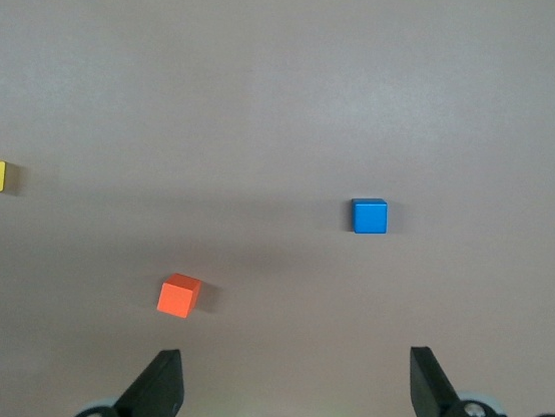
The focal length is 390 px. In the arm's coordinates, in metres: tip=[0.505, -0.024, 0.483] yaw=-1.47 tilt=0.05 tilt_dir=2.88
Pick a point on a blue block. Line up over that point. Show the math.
Blue block: at (370, 211)
Where the gripper would land: (317, 201)
Gap right in the image ≈ 0.081 m
Gap up in the image ≈ -0.009 m
Image right, in the arm's axes = (cos(yaw), sin(yaw)) = (cos(-1.47), sin(-1.47)) = (0.101, -0.995)
Image up, in the arm's axes = (-sin(yaw), cos(yaw)) = (0.995, 0.101)
Move = gap right · image right + gap up · image up = 0.081 · (0.101, -0.995) + (-0.009) · (0.995, 0.101) = (-0.001, -0.082) m
Target = tip + move = (0.505, -0.024) + (-0.001, -0.082) = (0.504, -0.106) m
Length of the move = √((-0.001)² + (-0.082)²) = 0.082 m
Already lined up (within 0.02 m)? 0.082 ≥ 0.02, so no
